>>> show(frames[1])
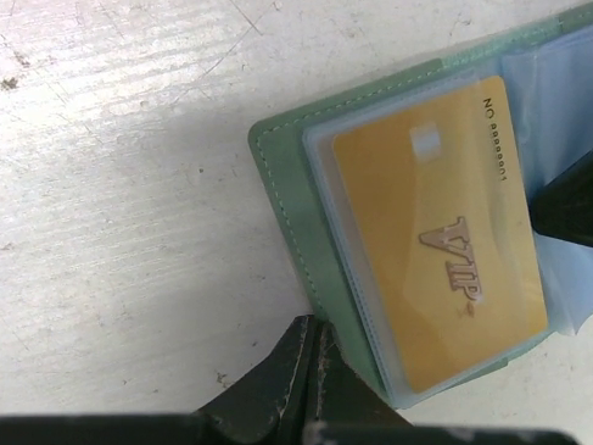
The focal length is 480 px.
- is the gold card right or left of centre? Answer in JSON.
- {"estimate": "right"}
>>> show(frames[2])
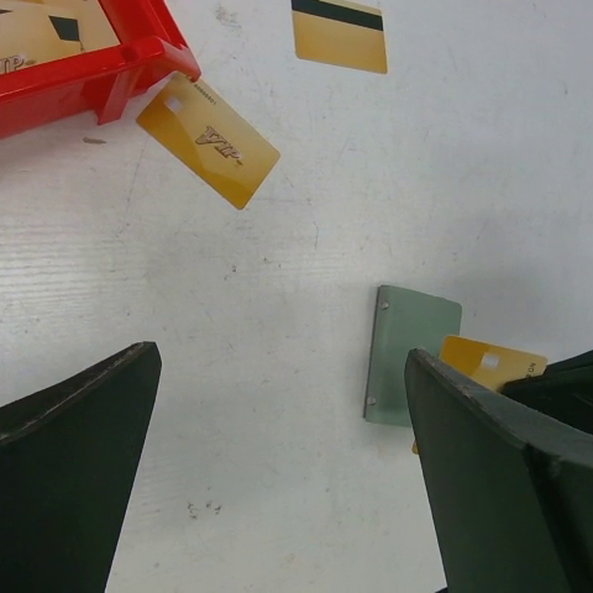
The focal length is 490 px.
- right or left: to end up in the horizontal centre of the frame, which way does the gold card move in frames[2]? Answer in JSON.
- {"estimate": "right"}
